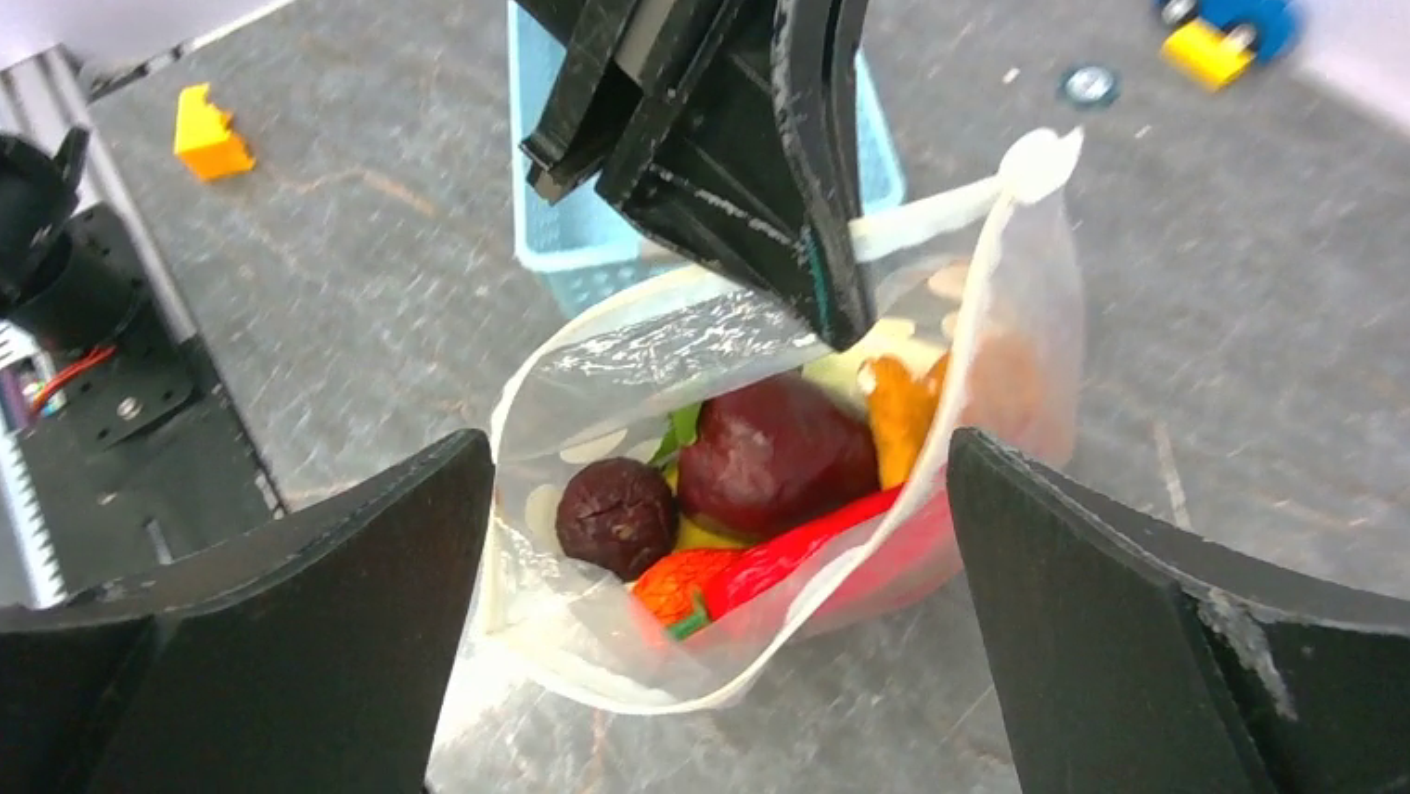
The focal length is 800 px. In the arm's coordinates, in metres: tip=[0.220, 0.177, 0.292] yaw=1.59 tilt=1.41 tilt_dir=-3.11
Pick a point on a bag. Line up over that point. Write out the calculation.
Bag: pixel (989, 238)
Where the gripper would land: (748, 604)
Gap right in the image ≈ 0.062 m
Gap up in the image ≈ 0.058 m
Image right, in the arm's axes = (cos(yaw), sin(yaw)) = (cos(1.59), sin(1.59)) = (-0.019, 1.000)
Image up, in the arm's axes = (-sin(yaw), cos(yaw)) = (-1.000, -0.019)
Move = gap right × image right + gap up × image up = 0.062 × (-0.019, 1.000) + 0.058 × (-1.000, -0.019) = (-0.059, 0.061) m
New position = tip + move = (0.220, 0.177) + (-0.059, 0.061) = (0.161, 0.238) m
Length of the move = √((-0.059)² + 0.061²) = 0.085 m
Already lined up (within 0.02 m)? 0.085 ≥ 0.02, so no
